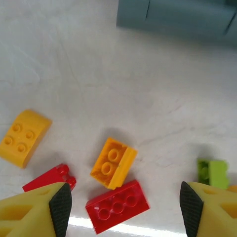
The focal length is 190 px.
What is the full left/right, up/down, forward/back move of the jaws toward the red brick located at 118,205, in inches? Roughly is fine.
0 in to the left; 4 in down; 3 in forward
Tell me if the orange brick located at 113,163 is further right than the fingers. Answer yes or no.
no
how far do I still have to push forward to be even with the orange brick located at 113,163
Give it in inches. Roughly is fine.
approximately 4 in
